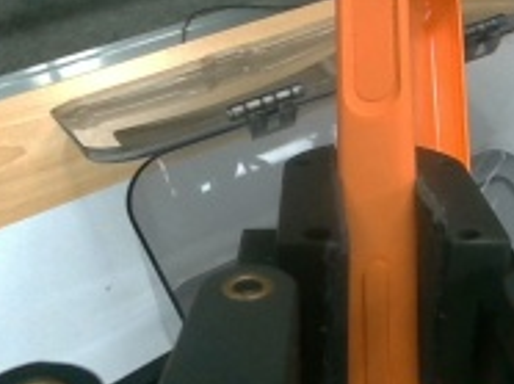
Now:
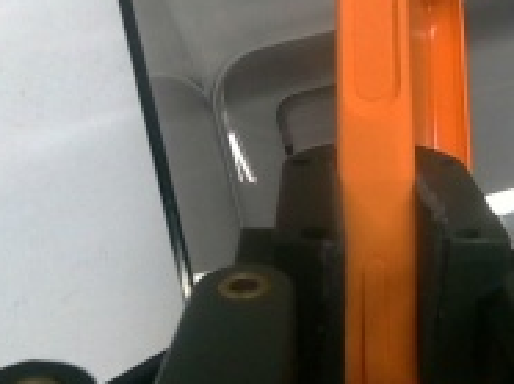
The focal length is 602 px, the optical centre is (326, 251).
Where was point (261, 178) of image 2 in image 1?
hidden
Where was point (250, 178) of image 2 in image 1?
hidden
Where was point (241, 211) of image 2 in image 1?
out of view
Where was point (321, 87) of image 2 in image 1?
hidden
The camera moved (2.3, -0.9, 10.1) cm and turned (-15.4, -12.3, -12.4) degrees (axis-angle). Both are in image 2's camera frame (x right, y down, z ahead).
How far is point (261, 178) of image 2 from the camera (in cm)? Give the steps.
In image 1: hidden, so can't triangulate
Estimated depth ≈ 17.8 cm
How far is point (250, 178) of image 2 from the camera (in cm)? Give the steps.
In image 1: hidden, so can't triangulate
Estimated depth ≈ 17.8 cm
